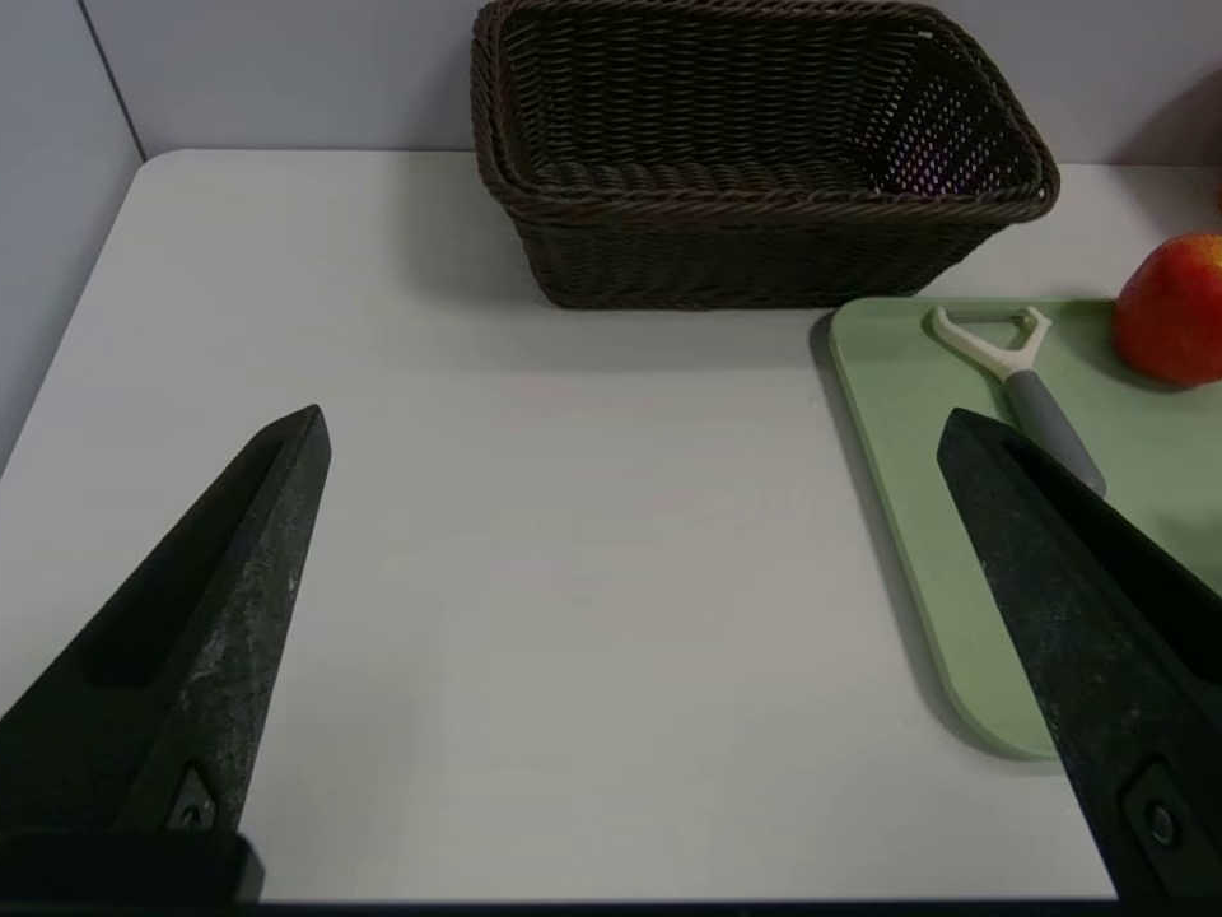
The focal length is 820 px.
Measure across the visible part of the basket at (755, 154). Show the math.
True span ~ 29.3 cm
Edges: (476, 154), (1049, 154)
Apparent span = 1049 - 476 = 573 px
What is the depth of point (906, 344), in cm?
47.3
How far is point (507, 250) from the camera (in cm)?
50.8
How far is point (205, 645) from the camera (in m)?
0.078
